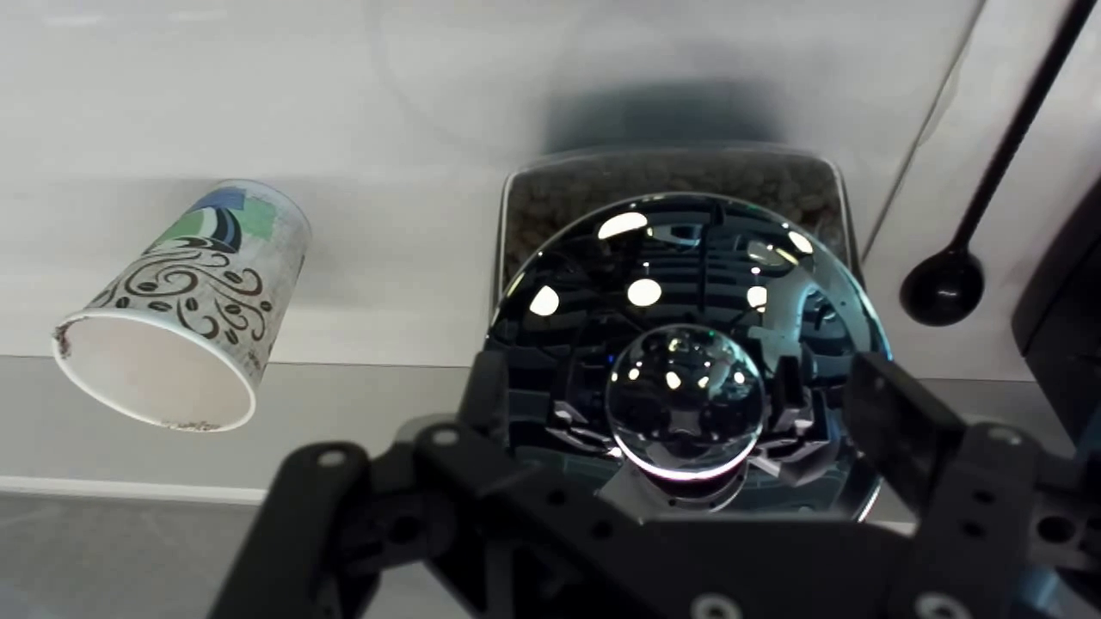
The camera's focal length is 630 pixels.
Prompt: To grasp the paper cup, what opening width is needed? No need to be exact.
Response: About 3 in, judging by the image.

